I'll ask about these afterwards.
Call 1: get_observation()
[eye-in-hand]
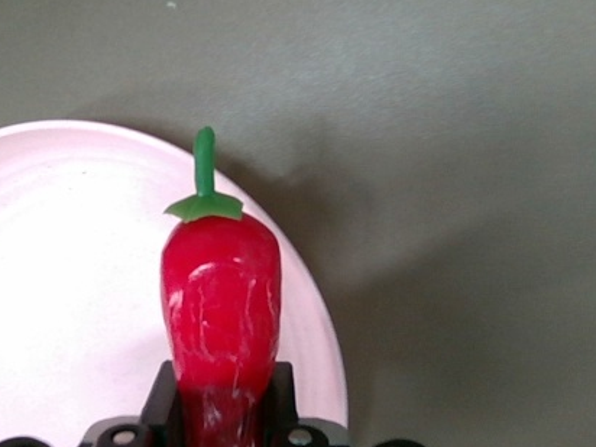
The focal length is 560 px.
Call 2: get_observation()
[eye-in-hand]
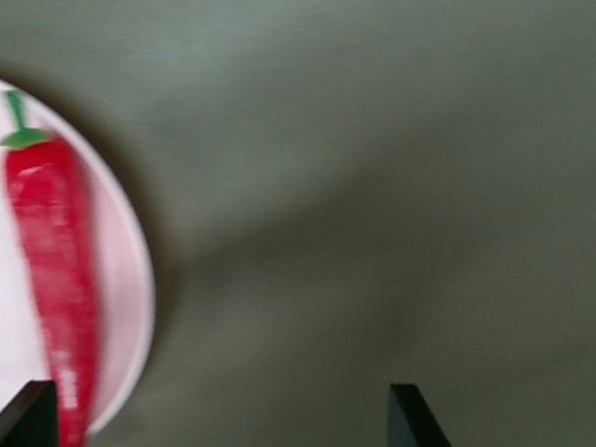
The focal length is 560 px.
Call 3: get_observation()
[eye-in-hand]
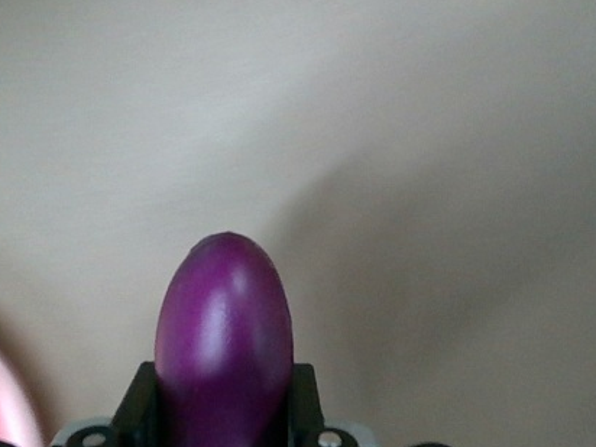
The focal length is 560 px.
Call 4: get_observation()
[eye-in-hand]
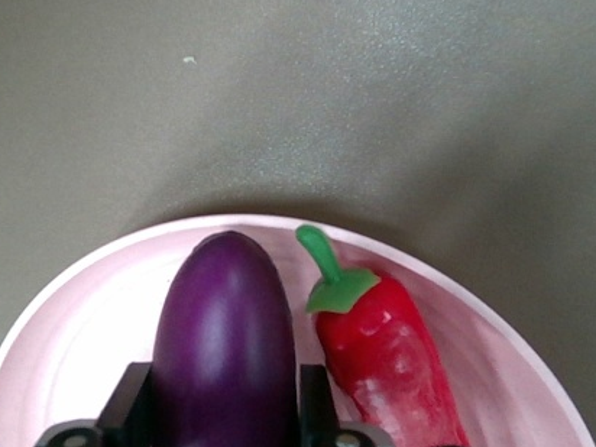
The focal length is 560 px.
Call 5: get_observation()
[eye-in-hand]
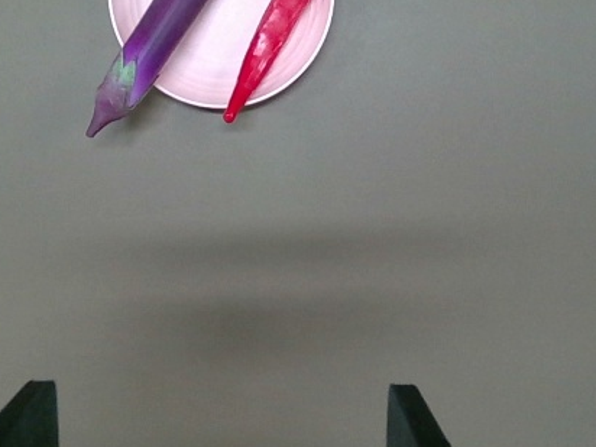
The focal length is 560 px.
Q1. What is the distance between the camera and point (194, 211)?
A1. Point (194, 211) sits about 52.7 centimetres away.

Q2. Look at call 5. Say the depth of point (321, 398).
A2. Estimated at 56.3 centimetres.

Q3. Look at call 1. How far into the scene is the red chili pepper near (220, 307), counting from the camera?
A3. It's roughly 13.3 centimetres from the lens.

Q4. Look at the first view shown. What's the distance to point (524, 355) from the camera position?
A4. Close to 20.8 centimetres.

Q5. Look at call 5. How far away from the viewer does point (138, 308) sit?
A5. Roughly 54.1 centimetres from the viewpoint.

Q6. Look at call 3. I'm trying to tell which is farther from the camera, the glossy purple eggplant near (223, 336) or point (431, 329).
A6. Point (431, 329) is farther.

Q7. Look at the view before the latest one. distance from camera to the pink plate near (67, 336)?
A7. About 18.8 centimetres from the camera.

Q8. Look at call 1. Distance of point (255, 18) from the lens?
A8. Approximately 19.9 centimetres.

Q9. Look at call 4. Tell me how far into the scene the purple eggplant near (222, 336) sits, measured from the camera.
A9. Roughly 13.6 centimetres.

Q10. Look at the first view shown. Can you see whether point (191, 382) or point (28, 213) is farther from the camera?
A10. That's point (28, 213).

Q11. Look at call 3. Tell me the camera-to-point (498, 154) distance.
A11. Somewhere near 28.4 centimetres.

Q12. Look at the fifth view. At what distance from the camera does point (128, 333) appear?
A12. I'd estimate 54.5 centimetres.

